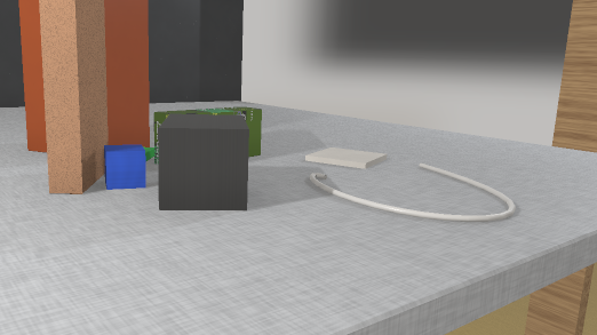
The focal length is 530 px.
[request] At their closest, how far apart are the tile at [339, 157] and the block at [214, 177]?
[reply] about 0.15 m
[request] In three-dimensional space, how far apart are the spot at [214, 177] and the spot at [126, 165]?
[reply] about 0.11 m
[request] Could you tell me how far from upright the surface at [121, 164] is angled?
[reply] about 0°
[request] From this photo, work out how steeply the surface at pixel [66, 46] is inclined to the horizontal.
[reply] about 90°
